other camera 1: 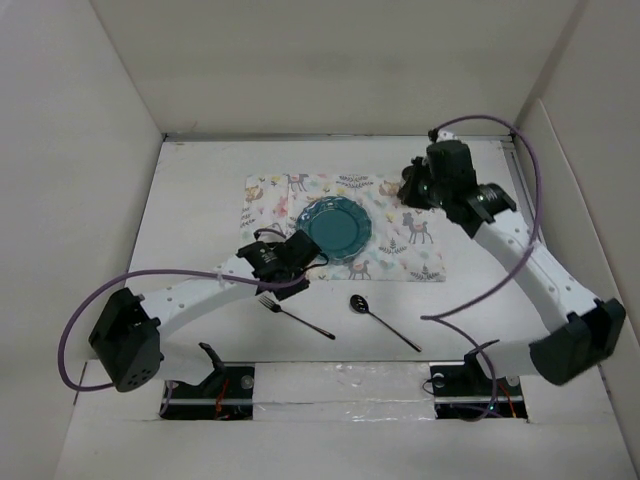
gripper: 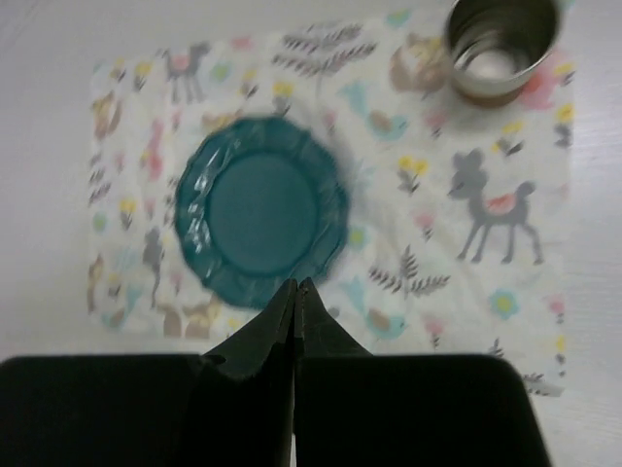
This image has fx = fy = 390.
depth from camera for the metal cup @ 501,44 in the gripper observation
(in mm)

327

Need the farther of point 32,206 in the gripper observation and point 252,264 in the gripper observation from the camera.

point 32,206 in the gripper observation

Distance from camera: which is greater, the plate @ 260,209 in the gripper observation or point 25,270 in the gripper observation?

point 25,270 in the gripper observation

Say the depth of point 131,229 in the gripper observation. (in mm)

488

